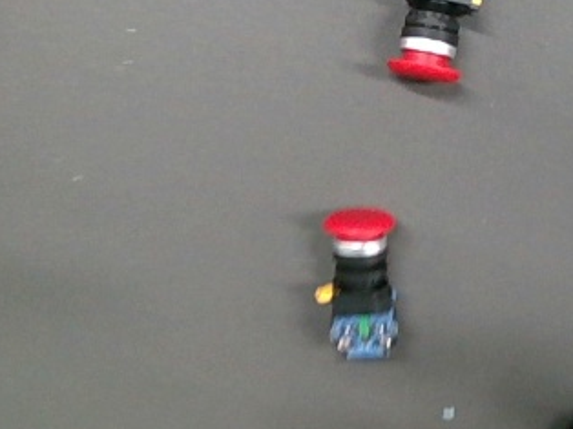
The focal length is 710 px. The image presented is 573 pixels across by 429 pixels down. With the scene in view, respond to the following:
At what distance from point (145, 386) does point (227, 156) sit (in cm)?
14.6

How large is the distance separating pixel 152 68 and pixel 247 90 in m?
0.052

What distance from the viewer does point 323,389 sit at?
418 mm

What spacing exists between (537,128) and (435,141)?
0.056 metres

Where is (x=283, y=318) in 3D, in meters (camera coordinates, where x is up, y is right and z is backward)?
(-0.060, -0.001, -0.411)

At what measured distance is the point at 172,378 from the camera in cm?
42.6

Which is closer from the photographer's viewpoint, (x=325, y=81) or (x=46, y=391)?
(x=325, y=81)

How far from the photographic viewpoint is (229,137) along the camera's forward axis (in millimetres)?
393

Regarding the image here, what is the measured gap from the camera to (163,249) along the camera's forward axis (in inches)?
16.11

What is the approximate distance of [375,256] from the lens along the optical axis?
0.371 m

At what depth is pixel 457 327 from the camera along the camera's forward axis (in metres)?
0.403

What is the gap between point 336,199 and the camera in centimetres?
39.4

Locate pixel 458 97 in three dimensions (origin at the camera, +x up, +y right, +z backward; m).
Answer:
(0.063, 0.094, -0.376)

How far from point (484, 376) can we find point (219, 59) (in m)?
0.236

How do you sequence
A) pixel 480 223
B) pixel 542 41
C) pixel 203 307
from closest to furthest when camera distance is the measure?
pixel 542 41 < pixel 480 223 < pixel 203 307

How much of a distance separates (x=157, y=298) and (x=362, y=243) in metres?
0.126

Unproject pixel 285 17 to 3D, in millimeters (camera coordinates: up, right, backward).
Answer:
(104, 0, -377)

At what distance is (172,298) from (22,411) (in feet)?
0.384

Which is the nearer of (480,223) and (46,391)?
(480,223)

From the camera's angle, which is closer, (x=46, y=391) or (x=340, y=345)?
(x=340, y=345)

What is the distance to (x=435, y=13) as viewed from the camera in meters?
0.341

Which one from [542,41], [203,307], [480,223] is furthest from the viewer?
[203,307]

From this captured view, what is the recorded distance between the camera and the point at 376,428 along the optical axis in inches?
16.55
